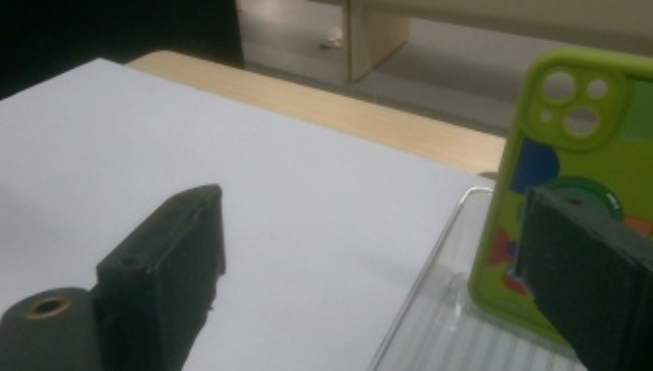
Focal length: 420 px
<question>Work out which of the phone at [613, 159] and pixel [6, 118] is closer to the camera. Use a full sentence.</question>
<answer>Between the phone at [613, 159] and pixel [6, 118], the one closer to the camera is the phone at [613, 159].</answer>
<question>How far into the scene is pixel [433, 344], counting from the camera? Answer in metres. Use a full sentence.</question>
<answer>Pixel [433, 344] lies at roughly 0.242 metres from the camera.</answer>
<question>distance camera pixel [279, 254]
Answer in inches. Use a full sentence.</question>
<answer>From where the picture was taken, pixel [279, 254] is about 11.9 inches away.</answer>
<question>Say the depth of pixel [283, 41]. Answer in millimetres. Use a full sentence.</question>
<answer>From where the picture was taken, pixel [283, 41] is about 2303 millimetres away.</answer>
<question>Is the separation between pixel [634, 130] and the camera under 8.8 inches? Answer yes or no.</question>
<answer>yes</answer>
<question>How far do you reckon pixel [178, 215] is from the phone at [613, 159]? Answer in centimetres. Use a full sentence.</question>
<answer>The segment joining pixel [178, 215] and the phone at [613, 159] has a length of 18.6 centimetres.</answer>
